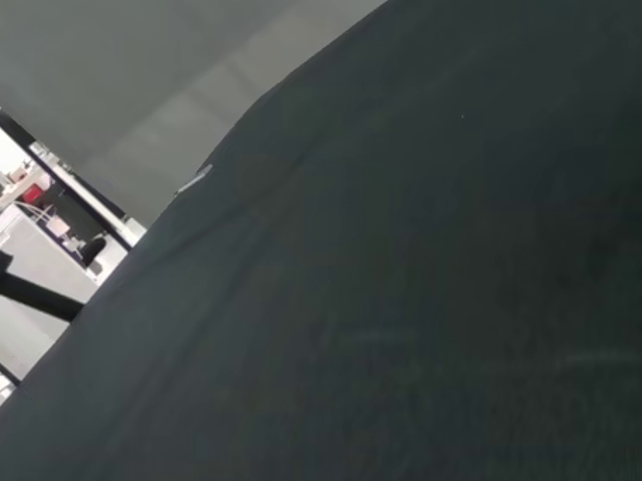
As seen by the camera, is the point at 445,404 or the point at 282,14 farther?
the point at 282,14

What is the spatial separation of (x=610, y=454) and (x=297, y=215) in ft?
0.97

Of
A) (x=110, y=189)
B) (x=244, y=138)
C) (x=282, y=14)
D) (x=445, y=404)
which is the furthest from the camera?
(x=110, y=189)

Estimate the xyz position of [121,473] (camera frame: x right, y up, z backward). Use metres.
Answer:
(-0.078, -0.092, -0.337)

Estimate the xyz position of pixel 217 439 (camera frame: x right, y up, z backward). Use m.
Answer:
(-0.036, -0.069, -0.299)

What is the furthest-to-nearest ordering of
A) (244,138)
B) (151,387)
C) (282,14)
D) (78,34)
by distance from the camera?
(78,34)
(282,14)
(244,138)
(151,387)

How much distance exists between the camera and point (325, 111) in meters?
0.60

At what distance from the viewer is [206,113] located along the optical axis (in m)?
2.07

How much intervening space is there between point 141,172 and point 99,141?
0.444ft

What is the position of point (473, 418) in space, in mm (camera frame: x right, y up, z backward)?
(36, -42, -204)

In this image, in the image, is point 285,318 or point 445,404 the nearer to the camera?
point 445,404

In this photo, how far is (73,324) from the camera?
64.7 cm

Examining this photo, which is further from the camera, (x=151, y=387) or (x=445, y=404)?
(x=151, y=387)

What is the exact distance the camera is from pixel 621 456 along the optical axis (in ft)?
0.54

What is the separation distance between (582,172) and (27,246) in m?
2.56

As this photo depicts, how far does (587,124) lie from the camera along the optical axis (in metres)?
0.29

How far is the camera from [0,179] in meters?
7.00

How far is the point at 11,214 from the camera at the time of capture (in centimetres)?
263.7

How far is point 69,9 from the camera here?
2014 millimetres

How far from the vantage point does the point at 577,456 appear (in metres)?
0.17

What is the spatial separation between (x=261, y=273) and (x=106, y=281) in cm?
30.8

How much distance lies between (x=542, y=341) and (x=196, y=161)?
79.49 inches

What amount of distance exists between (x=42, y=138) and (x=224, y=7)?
30.21 inches
